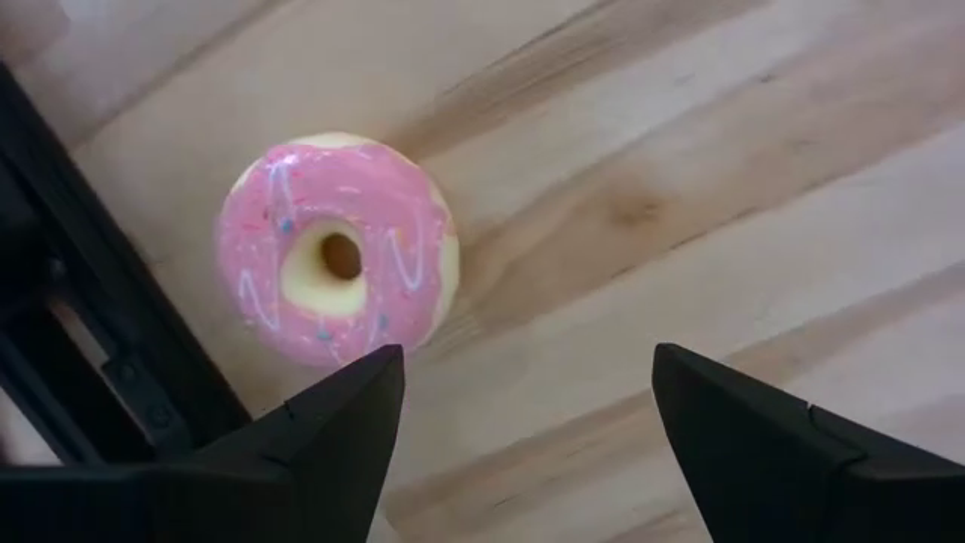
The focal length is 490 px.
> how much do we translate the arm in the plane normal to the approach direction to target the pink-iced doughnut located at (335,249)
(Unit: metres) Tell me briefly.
Just 0.061m left and 0.008m up.
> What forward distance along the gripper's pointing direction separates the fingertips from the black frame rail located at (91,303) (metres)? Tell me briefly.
Roughly 0.069m ahead of the tips.
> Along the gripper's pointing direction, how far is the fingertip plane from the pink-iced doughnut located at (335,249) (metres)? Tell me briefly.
Approximately 0.061m.
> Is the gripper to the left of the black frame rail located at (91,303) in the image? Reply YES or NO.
NO
